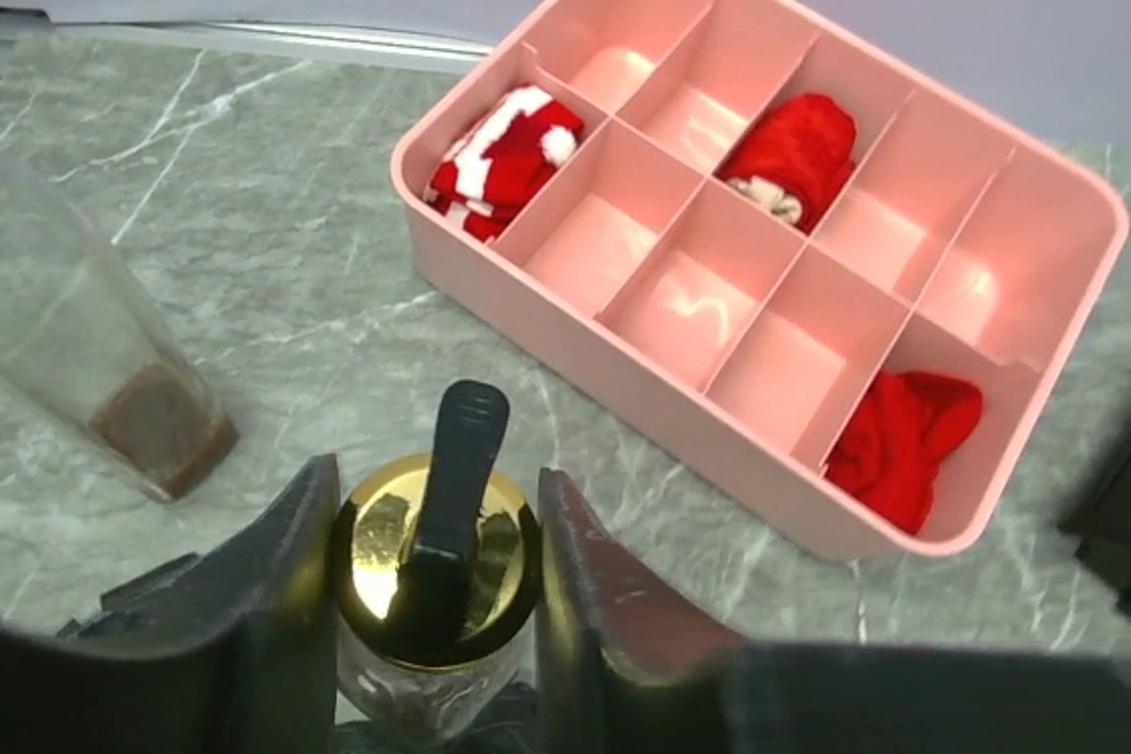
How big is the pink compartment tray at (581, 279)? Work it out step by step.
Real size ≈ 30.6 cm
Edge pixels: (464, 81), (1039, 412)
Size in pixels = sqrt((1039 - 464)^2 + (412 - 81)^2) = 663 px
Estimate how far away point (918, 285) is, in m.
0.426
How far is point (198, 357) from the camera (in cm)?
41.6
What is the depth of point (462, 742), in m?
0.321
